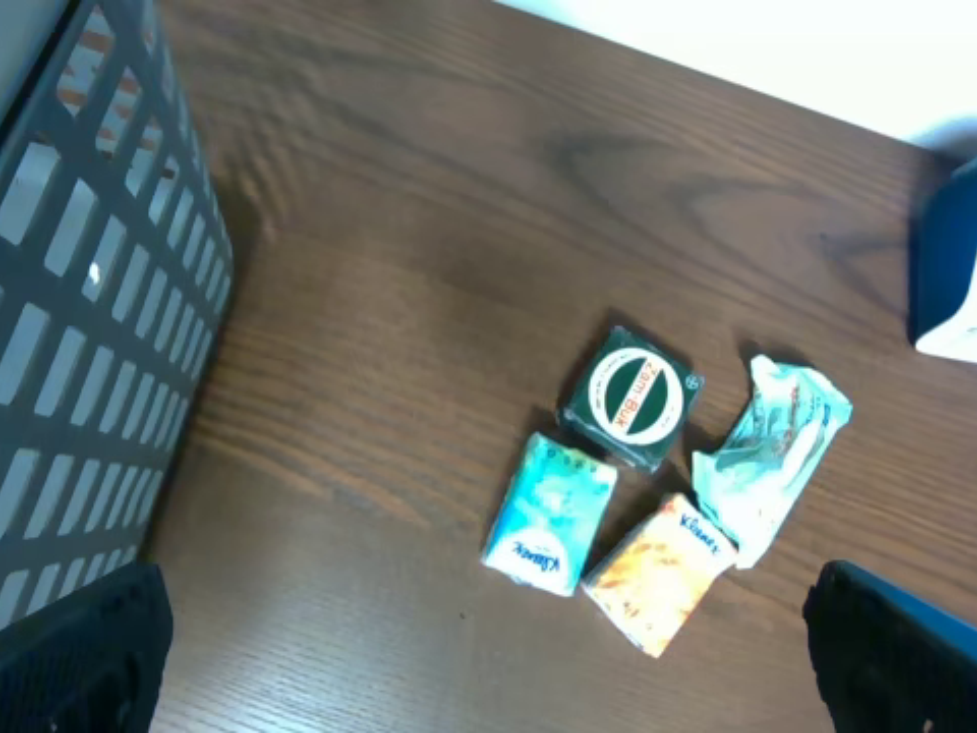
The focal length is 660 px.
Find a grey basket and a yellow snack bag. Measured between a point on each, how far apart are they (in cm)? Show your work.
Grey basket: pixel (23, 306), depth: about 16.4 cm
Yellow snack bag: pixel (652, 579), depth: about 35.2 cm
Difference across the image: about 24.2 cm
Depth difference = 35.2 - 16.4 = 18.8 cm
Straight-line distance = sqrt(difference across the image^2 + depth difference^2) = sqrt(24.2^2 + 18.8^2) = 30.6 cm
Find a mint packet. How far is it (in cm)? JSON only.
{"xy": [748, 479], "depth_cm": 36.2}
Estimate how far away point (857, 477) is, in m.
0.409
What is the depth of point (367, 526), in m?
0.372
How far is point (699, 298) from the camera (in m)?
0.425
